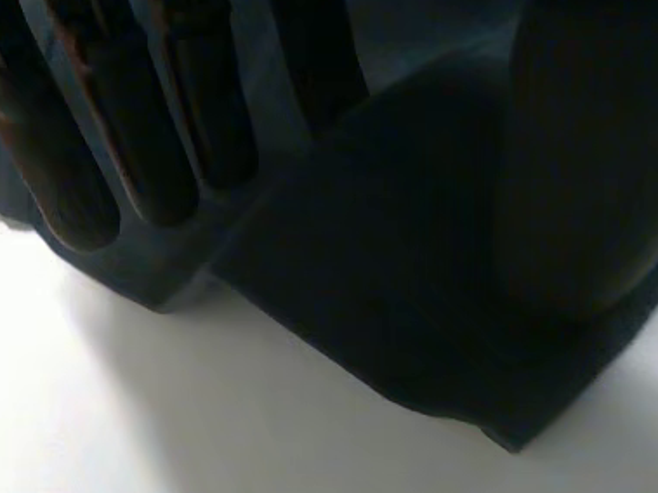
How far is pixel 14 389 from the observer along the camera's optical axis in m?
0.157

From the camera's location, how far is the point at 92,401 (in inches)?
5.61

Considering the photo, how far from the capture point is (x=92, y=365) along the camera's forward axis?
151mm

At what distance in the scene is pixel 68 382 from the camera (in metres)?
0.150

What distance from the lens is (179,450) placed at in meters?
0.124

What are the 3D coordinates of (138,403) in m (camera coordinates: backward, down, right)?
(-0.137, 0.032, -0.039)

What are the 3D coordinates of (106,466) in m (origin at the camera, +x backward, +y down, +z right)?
(-0.128, 0.042, -0.043)

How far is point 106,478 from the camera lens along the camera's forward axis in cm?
12.6

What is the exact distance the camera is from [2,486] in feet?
0.446

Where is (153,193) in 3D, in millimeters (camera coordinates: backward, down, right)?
(-135, -11, -35)

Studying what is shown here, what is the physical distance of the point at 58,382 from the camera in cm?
15.2

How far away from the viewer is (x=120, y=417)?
136 mm
